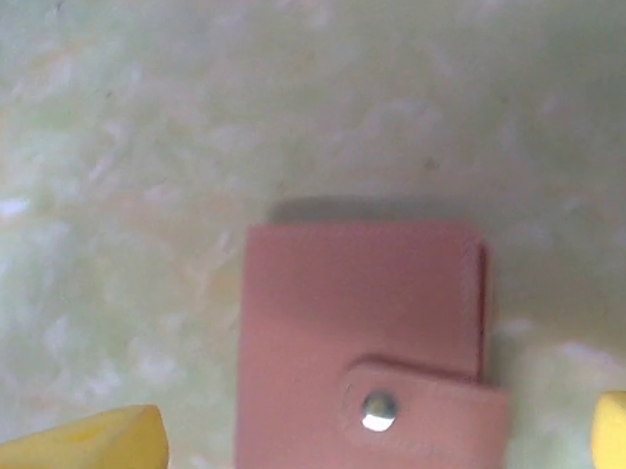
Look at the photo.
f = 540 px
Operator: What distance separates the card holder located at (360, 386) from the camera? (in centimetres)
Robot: Around 15.1 centimetres.
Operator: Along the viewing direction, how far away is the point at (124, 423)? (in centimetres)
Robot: Around 8.7 centimetres.
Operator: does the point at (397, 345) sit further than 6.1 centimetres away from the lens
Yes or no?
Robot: Yes.
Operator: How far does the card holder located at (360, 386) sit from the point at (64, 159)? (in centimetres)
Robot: Around 16.0 centimetres.
